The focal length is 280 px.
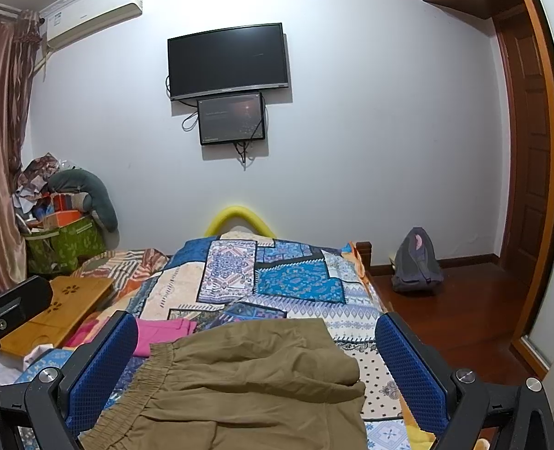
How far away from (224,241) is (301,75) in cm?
116.1

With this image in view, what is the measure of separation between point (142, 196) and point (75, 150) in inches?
26.77

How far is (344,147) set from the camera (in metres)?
1.69

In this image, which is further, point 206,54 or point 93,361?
point 206,54

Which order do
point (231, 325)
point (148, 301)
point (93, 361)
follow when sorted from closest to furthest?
1. point (93, 361)
2. point (231, 325)
3. point (148, 301)

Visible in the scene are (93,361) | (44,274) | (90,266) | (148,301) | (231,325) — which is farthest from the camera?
(44,274)

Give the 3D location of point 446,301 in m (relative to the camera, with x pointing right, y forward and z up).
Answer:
(1.068, 1.506, -0.458)

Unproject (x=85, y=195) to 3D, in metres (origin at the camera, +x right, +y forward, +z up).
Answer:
(-1.258, 1.570, 0.208)

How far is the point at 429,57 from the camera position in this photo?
1.51m

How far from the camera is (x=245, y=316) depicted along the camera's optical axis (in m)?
0.60

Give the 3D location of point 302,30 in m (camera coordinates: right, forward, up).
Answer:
(0.187, 1.486, 1.223)

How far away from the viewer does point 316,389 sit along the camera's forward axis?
38.6 centimetres

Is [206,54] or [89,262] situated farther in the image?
[206,54]

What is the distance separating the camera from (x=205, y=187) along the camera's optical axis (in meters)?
1.76

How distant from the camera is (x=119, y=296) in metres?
1.01

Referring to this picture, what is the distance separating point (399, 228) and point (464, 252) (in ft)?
2.19

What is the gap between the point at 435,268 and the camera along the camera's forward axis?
157.0 cm

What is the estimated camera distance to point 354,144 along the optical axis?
1687 mm

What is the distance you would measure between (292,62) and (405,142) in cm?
87.1

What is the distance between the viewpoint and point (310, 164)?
5.648 feet

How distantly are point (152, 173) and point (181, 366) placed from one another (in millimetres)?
1578

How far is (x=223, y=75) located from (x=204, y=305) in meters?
1.34

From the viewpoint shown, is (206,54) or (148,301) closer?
(148,301)
